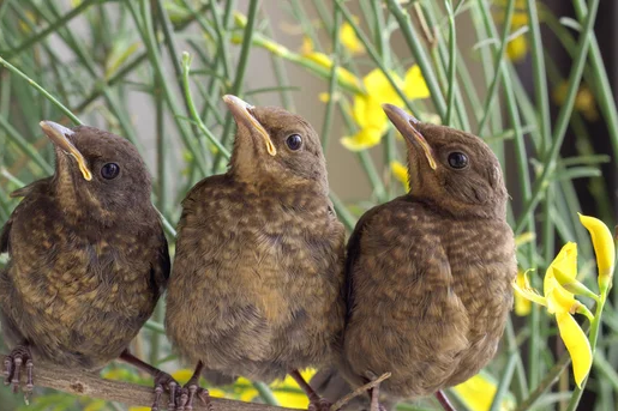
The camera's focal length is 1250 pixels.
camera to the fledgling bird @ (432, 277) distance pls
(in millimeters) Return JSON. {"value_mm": 419}
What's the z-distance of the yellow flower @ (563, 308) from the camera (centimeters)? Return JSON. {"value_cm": 37.9}
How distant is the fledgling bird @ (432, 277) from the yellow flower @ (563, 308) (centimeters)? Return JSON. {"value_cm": 5.3}
